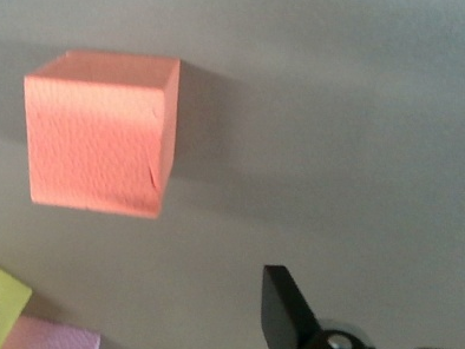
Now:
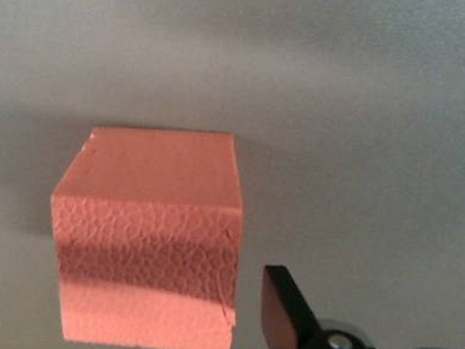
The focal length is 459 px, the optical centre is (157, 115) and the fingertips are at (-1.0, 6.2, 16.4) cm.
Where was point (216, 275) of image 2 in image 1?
[146, 146]
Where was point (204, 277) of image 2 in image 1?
[137, 148]
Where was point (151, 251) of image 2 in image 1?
[97, 125]
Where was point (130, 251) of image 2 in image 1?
[82, 125]
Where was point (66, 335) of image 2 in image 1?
[33, 197]
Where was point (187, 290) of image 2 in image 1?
[123, 159]
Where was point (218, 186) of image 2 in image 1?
[153, 81]
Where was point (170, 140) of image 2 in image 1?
[127, 58]
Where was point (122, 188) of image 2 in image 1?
[78, 76]
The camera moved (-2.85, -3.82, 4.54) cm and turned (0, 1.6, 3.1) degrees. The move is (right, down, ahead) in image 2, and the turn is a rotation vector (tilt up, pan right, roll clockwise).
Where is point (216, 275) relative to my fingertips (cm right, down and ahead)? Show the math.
In image 1: (146, 146)
Lens distortion: small
With the camera's turn undone = (146, 146) rotated by (0, -1.6, -3.1) degrees = (135, 147)
Parallax in y = 147 − 275 = -128 px
Pixels from centre = 147 − 115 = 32 px
Depth = (focal length × move down − pixels from centre × move ahead) / parallax = (459 × (-3.82) − 32 × 4.54) / (-128) = (-1753.38 − 145.28) / (-128) = -1898.66 / (-128) = 14.8 cm
Right of the camera = (x − centre x) × depth / focal length = (216 − 157) × 14.8 / 459 = 1.9 cm
Down from the camera = (y − centre y) × depth / focal length = (275 − 115) × 14.8 / 459 = 5.2 cm
From the fingertips = (right, down, depth) − fingertips = (1.9, 5.2, 14.8) − (-1.0, 6.2, 16.4) = (2.9, -1.0, -1.6) cm
If I closed now, would that point be between the fingertips? maybe
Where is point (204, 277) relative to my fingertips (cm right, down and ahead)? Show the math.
In image 1: (137, 148)
Lens distortion: small
With the camera's turn undone = (137, 148) rotated by (0, -1.6, -3.1) degrees = (126, 149)
Parallax in y = 149 − 277 = -128 px
Pixels from centre = 149 − 115 = 34 px
Depth = (focal length × move down − pixels from centre × move ahead) / parallax = (459 × (-3.82) − 34 × 4.54) / (-128) = (-1753.38 − 154.36) / (-128) = -1907.74 / (-128) = 14.9 cm
Right of the camera = (x − centre x) × depth / focal length = (204 − 157) × 14.9 / 459 = 1.5 cm
Down from the camera = (y − centre y) × depth / focal length = (277 − 115) × 14.9 / 459 = 5.3 cm
From the fingertips = (right, down, depth) − fingertips = (1.5, 5.3, 14.9) − (-1.0, 6.2, 16.4) = (2.5, -0.9, -1.5) cm
If I closed now, would that point be between the fingertips? maybe
